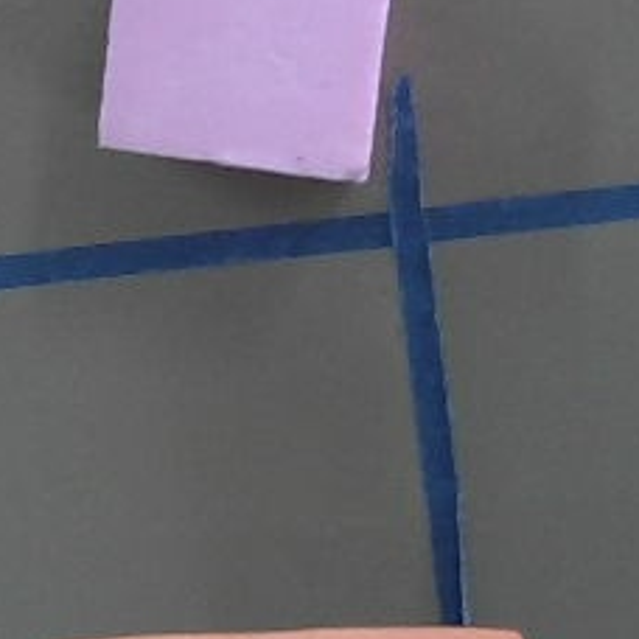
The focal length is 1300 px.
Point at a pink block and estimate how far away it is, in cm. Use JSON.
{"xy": [248, 23], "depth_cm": 29.3}
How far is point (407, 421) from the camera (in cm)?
35.7
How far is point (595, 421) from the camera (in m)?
0.353
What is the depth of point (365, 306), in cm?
35.6
